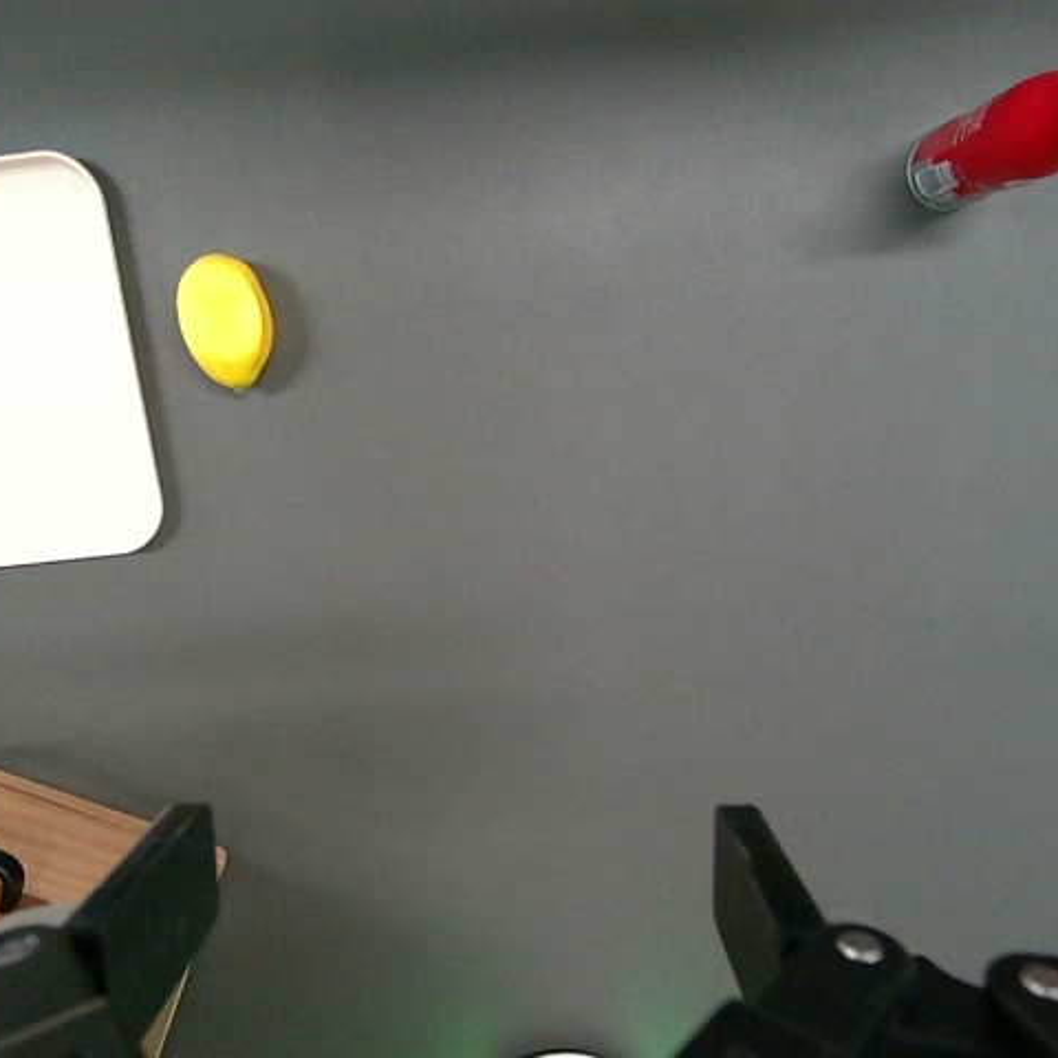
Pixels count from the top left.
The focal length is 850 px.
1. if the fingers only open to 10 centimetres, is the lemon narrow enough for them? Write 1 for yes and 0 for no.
1
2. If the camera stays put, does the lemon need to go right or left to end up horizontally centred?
Right.
